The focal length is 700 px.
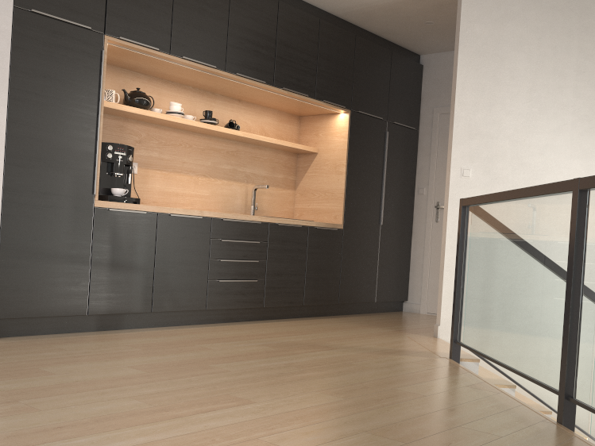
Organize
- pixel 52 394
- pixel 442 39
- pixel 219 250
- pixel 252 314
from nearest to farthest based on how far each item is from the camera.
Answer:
pixel 52 394
pixel 219 250
pixel 252 314
pixel 442 39

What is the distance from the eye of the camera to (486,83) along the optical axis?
538cm

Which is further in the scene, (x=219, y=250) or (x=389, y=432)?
(x=219, y=250)

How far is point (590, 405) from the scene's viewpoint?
104 inches

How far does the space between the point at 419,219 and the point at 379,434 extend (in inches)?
197

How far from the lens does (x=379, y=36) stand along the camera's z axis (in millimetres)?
6877

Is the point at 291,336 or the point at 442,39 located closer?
the point at 291,336

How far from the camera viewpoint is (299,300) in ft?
19.8

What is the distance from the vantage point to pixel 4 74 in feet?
13.2

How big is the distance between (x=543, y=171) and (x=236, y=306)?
102 inches

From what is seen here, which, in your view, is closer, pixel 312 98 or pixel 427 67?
pixel 312 98

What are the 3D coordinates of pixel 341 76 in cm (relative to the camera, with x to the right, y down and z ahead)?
(40, -131, 637)

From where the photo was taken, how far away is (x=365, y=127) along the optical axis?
668 cm

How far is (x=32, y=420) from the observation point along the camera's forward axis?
241 cm

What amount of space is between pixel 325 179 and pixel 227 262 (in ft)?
5.35

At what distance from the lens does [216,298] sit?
17.4 ft

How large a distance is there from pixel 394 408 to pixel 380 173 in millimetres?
4191

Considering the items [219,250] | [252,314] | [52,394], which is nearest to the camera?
[52,394]

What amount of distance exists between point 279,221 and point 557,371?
3193mm

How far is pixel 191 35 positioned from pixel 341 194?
2128mm

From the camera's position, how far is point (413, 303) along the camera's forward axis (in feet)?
24.0

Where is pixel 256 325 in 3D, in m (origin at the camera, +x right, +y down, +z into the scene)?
(-0.32, 0.79, 5.39)

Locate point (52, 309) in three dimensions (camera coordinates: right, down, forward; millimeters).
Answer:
(-1488, 530, 4284)
